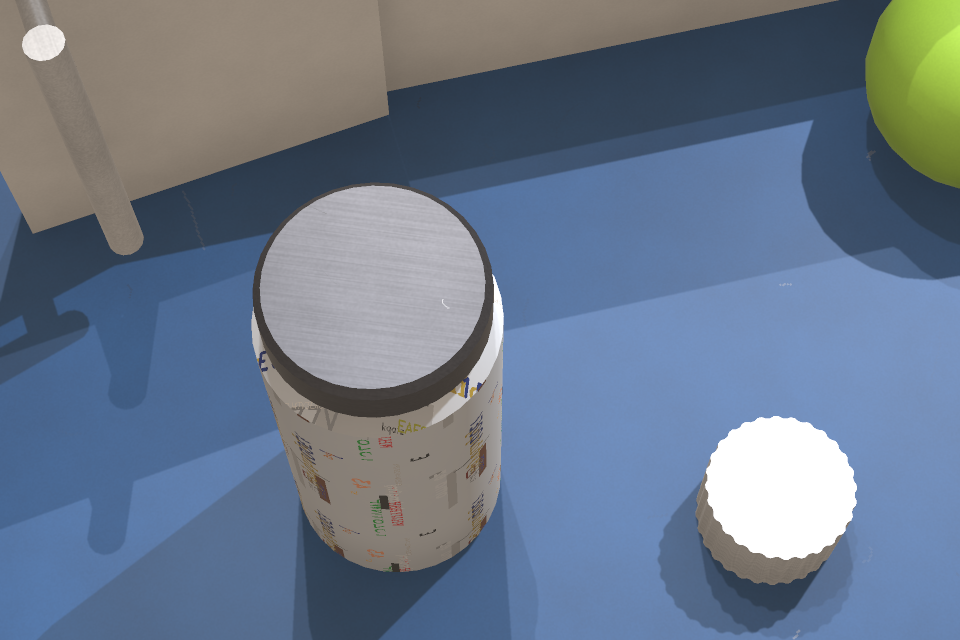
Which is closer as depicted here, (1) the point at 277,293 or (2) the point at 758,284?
(1) the point at 277,293

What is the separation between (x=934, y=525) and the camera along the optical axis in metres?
0.53

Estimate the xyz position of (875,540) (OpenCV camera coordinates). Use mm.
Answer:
(121, 67, 526)

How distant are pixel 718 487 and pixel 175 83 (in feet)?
0.67

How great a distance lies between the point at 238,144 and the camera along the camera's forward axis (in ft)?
1.86

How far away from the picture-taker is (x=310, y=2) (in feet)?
1.68

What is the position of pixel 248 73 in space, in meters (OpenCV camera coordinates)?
(-0.072, -0.077, 0.533)

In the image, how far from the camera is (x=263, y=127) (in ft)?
1.85

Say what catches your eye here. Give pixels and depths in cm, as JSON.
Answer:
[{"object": "cap", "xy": [775, 500], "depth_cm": 50.3}]

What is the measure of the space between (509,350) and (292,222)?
0.15 metres

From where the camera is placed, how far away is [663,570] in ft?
1.71

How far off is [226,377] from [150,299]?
3.8 centimetres

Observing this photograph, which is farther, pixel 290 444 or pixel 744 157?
pixel 744 157

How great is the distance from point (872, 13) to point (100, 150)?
282 millimetres

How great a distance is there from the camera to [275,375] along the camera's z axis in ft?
1.37

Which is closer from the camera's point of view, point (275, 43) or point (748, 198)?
point (275, 43)

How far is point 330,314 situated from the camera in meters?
0.40

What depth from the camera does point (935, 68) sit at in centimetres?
52.5
